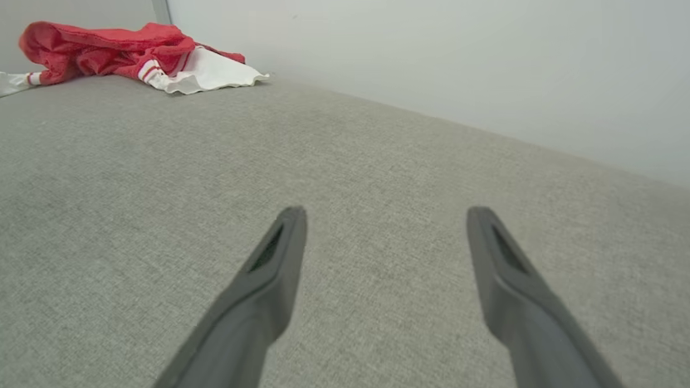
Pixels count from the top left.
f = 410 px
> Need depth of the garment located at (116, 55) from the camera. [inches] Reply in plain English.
21.0 in from the camera.
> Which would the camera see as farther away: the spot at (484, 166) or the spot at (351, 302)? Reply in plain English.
The spot at (484, 166) sits farther back.
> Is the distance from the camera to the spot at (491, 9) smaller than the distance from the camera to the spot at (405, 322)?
No
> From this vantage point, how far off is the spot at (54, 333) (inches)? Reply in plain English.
The camera is 8.5 in from the spot at (54, 333).
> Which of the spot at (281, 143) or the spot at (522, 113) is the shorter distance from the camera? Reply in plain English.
It's the spot at (281, 143).
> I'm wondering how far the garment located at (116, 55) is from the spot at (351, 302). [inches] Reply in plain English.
19.1 in
